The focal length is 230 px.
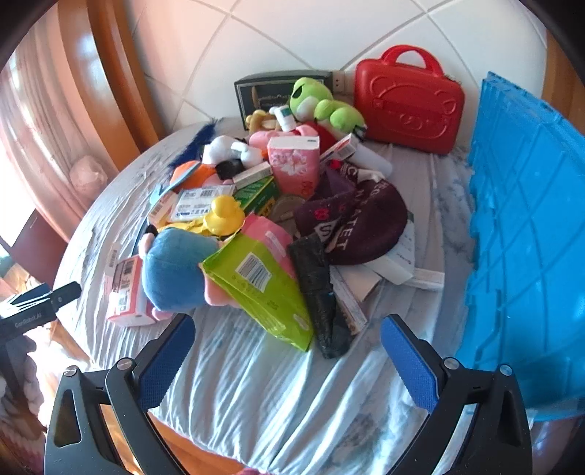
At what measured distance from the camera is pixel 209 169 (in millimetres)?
408

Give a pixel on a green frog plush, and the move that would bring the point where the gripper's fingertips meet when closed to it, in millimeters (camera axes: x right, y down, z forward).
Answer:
[321, 106], offset (73, -348, 287)

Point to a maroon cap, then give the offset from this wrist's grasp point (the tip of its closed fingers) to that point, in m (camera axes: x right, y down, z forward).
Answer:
[358, 223], offset (0.087, -0.070, 0.142)

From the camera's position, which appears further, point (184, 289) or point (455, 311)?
point (455, 311)

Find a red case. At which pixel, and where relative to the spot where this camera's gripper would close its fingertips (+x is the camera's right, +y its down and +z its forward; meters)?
(409, 102), offset (0.292, -0.391, 0.272)

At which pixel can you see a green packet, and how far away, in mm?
(263, 285), 238 mm

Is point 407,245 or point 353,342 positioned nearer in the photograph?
point 353,342

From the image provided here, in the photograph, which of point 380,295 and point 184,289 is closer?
point 184,289

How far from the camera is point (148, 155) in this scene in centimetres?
70.0

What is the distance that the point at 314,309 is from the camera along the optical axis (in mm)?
254

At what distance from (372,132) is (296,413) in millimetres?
620

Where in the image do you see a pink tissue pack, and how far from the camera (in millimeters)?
(296, 164), 367 millimeters

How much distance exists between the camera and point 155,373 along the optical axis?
0.216ft

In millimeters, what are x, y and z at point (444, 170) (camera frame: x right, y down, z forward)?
(399, -202, 451)

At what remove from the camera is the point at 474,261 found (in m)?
0.30

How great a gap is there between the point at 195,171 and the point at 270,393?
40.2 centimetres

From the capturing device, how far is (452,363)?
0.199 feet

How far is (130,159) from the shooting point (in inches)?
33.78

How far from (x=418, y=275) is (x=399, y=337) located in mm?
246

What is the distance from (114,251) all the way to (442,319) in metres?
0.54

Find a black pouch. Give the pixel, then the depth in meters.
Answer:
[317,285], 0.252 meters

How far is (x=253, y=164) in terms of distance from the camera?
0.40 metres

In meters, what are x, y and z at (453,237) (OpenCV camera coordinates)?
(0.312, -0.022, 0.342)
